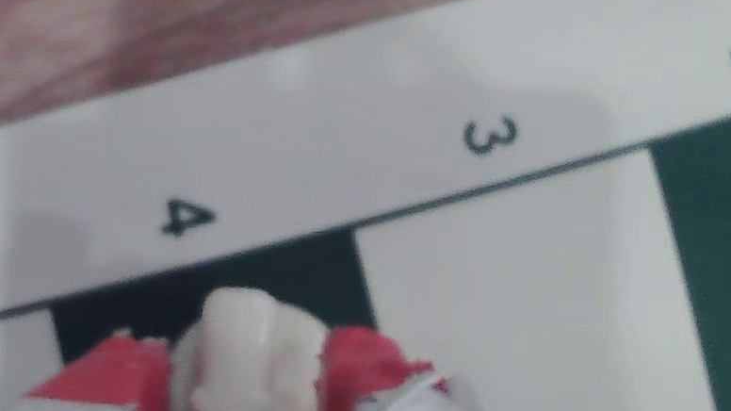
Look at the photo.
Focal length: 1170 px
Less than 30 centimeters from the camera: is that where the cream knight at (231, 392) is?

Yes.

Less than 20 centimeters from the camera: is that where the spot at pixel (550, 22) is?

Yes.

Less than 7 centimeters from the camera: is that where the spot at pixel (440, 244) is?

No.

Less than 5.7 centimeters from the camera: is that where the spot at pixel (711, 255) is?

No.

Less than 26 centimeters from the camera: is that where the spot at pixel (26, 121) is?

Yes.

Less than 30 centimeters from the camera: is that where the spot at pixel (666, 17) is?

Yes.

